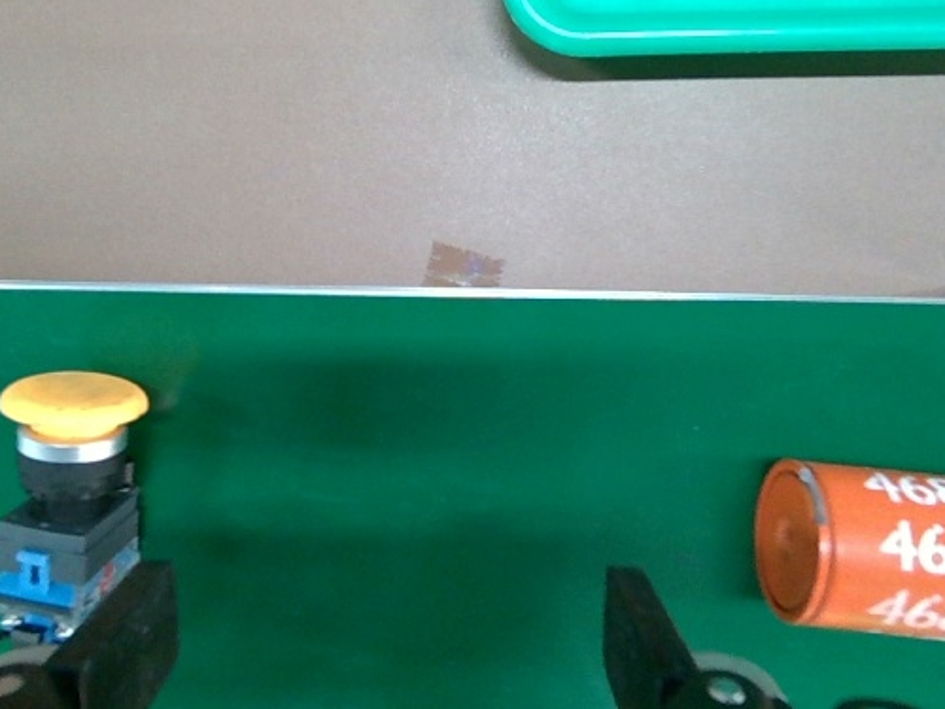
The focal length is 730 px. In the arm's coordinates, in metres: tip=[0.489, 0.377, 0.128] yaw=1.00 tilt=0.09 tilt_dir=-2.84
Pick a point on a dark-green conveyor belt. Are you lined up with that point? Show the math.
Dark-green conveyor belt: pixel (403, 486)
Where the gripper would land: (423, 499)
Offset right in the image ≈ -0.006 m
Offset up in the image ≈ 0.003 m
Image right, in the arm's axes = (cos(yaw), sin(yaw)) = (cos(1.00), sin(1.00)) = (0.540, 0.841)
Image up, in the arm's axes = (-sin(yaw), cos(yaw)) = (-0.841, 0.540)
Move = offset right * image right + offset up * image up = -0.006 * (0.540, 0.841) + 0.003 * (-0.841, 0.540) = (-0.006, -0.003) m
Goal = tip + move = (0.489, 0.377) + (-0.006, -0.003) = (0.483, 0.374) m
Length of the move = sqrt((-0.006)^2 + (-0.003)^2) = 0.007 m
Lined up (within 0.02 m)? 0.007 < 0.02, so yes
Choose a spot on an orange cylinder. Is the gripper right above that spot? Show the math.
Orange cylinder: pixel (904, 547)
Where the gripper would land: (423, 499)
Offset right in the image ≈ 0.127 m
Offset up in the image ≈ -0.003 m
Image right, in the arm's axes = (cos(yaw), sin(yaw)) = (cos(1.00), sin(1.00)) = (0.540, 0.841)
Image up, in the arm's axes = (-sin(yaw), cos(yaw)) = (-0.841, 0.540)
Move = offset right * image right + offset up * image up = 0.127 * (0.540, 0.841) + (-0.003) * (-0.841, 0.540) = (0.071, 0.105) m
Goal = tip + move = (0.489, 0.377) + (0.071, 0.105) = (0.560, 0.482) m
Length of the move = sqrt(0.071^2 + 0.105^2) = 0.127 m
Lined up (within 0.02 m)? 0.127 >= 0.02, so no
